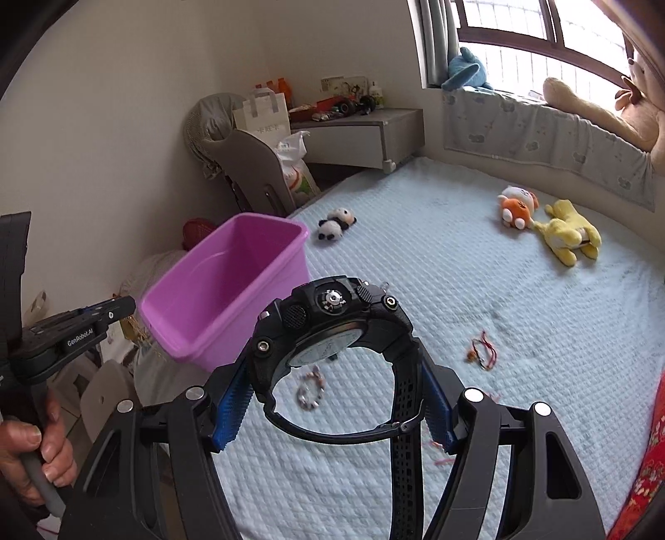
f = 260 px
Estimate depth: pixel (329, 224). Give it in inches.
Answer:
Roughly 28.9 inches.
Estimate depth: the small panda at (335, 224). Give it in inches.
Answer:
Roughly 28.9 inches.
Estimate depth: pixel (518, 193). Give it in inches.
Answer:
Roughly 25.4 inches.
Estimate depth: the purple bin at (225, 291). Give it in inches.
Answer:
Roughly 24.6 inches.
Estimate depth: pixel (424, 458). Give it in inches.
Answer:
Roughly 12.6 inches.
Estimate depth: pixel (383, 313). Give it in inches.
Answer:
Roughly 3.9 inches.
